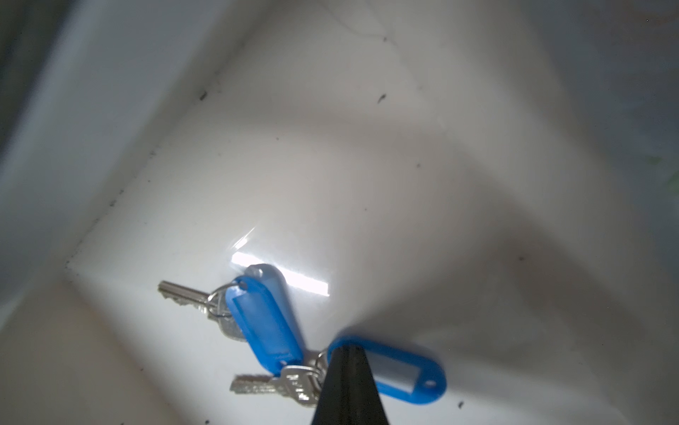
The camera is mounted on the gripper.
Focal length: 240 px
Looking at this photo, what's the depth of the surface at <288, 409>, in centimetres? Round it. 12cm
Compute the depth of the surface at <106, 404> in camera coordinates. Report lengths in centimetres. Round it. 11cm
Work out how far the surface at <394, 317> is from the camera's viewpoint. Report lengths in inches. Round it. 4in
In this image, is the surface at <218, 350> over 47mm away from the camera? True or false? true
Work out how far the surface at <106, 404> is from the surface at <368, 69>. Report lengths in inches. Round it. 7in
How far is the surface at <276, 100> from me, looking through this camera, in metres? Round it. 0.08m
